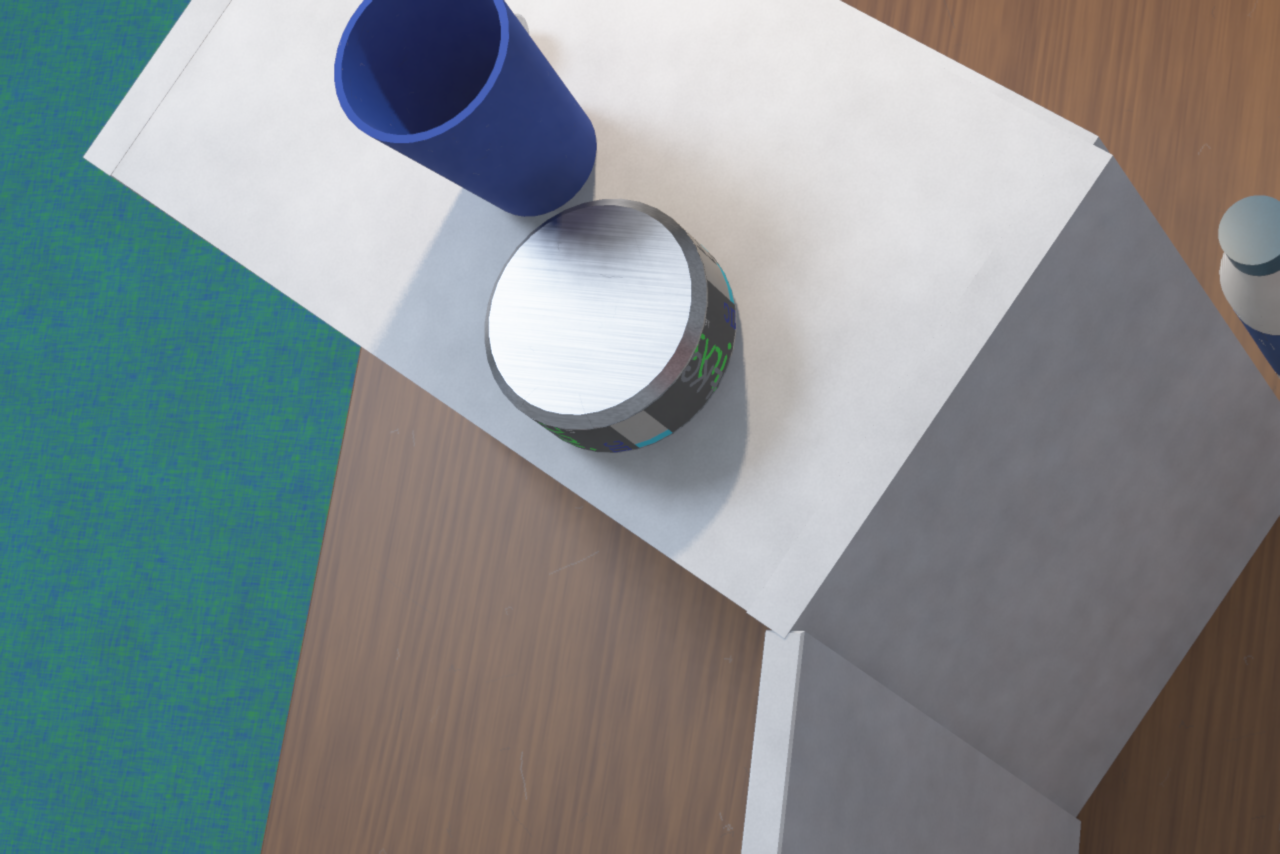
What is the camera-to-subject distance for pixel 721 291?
0.982 meters

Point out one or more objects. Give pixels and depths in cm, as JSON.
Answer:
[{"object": "can", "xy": [610, 326], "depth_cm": 97.5}]

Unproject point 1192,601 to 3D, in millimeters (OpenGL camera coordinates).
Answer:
(237, -75, -1219)

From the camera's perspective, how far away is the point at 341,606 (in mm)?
1433

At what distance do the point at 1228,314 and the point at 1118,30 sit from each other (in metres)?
0.158

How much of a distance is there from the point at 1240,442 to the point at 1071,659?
11.6 centimetres

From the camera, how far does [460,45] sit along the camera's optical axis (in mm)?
1021

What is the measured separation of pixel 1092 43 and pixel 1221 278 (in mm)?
213

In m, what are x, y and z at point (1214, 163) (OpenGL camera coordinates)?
(0.265, 0.122, -1.312)

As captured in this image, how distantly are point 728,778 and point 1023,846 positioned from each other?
7.57 inches

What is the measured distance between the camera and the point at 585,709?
135.8cm

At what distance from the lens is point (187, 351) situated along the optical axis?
253.8 cm

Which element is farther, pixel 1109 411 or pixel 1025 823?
pixel 1025 823

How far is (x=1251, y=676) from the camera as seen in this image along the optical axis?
1.230 metres

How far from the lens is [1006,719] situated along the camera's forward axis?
1129 millimetres

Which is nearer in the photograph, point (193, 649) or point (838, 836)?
point (838, 836)

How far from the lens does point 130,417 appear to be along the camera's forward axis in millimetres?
2542

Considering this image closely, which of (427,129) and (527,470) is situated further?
(527,470)
